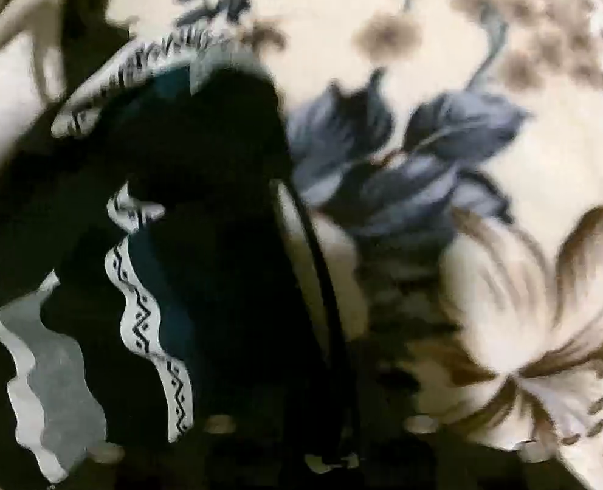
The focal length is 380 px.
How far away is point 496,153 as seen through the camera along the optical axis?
0.17 m

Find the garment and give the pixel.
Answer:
(225, 233)

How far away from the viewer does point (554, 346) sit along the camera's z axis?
0.16m

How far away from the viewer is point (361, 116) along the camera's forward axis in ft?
0.61

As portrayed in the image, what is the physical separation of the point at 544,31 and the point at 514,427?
0.735 ft

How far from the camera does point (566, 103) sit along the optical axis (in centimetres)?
15.0

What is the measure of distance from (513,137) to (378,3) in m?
0.11

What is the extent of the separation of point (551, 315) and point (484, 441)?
0.08 meters

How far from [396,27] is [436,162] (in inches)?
3.26

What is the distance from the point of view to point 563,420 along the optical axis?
5.98 inches

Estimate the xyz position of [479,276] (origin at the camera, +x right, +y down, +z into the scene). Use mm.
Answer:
(89, 15, 170)

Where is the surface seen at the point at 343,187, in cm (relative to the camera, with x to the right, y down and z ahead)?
(2.2, -3.0, 19.1)

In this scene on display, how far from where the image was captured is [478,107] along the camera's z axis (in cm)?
16.7

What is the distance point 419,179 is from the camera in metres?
0.18

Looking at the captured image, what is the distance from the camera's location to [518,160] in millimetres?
161
